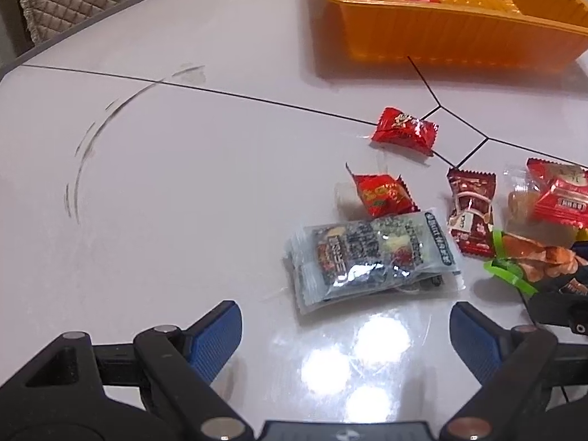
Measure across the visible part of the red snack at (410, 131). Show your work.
True span ≈ 4.0 cm
Edge pixels: (378, 123), (434, 138)
Span in the image = √((434 - 378)² + (138 - 123)²) = 58 px
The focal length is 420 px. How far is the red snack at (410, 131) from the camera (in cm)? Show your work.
Distance = focal length × true span / span in the image = 420 × 4.0 / 58 = 29.0 cm
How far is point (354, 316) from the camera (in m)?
0.211
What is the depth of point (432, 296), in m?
0.221
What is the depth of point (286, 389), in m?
0.185
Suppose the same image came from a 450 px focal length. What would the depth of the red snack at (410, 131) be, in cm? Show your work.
Distance = focal length × true span / span in the image = 450 × 4.0 / 58 = 31.0 cm
